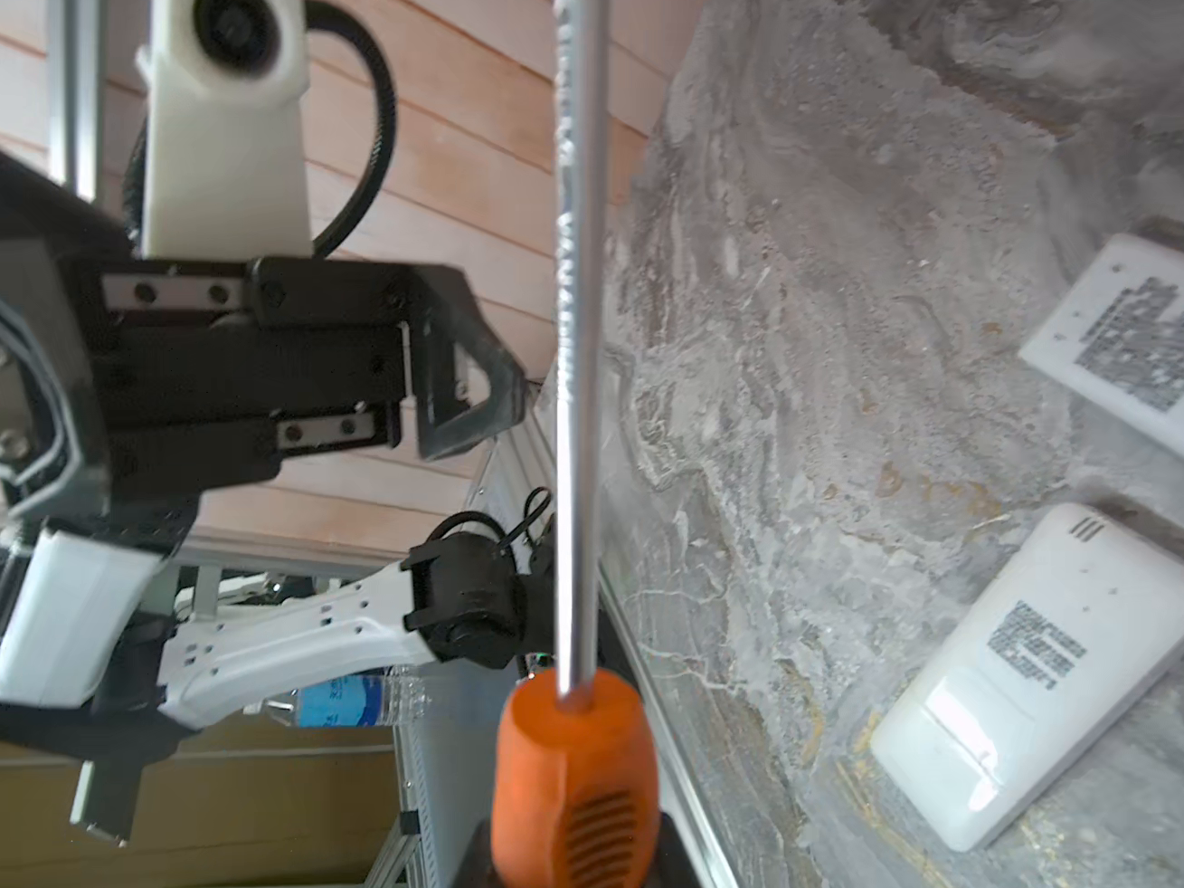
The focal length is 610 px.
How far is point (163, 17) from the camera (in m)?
0.154
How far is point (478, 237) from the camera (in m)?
0.623
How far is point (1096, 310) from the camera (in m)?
0.220
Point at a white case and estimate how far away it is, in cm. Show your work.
Pixel: (1093, 607)
Opposite edges: (903, 791), (1154, 545)
Size in pixels = √((1154 - 903)² + (791 - 545)²) = 351 px
True size ≈ 12.7 cm
Depth = focal length × true size / size in pixels = 610 × 12.7 / 351 = 22.1 cm
